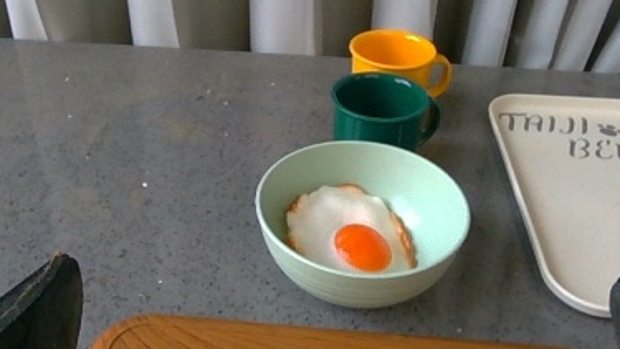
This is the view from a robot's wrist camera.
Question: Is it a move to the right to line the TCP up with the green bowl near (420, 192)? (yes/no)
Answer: Yes.

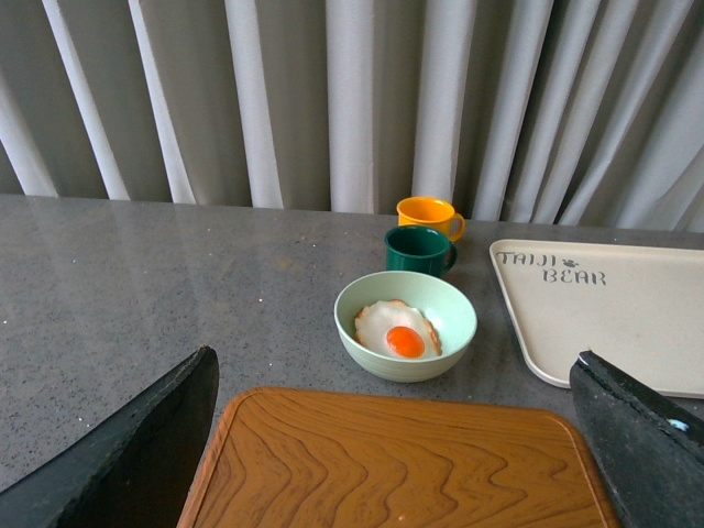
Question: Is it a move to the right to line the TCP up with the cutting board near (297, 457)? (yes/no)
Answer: No.

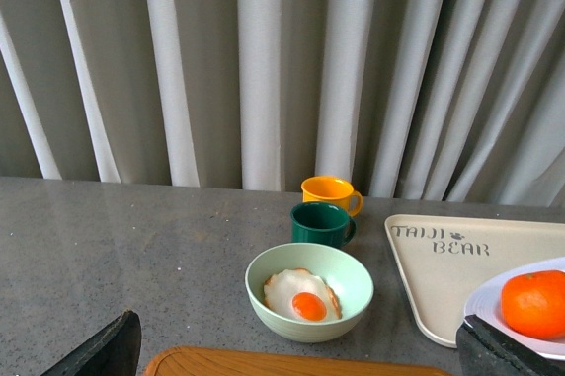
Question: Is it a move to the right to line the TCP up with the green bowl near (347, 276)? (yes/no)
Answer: Yes.

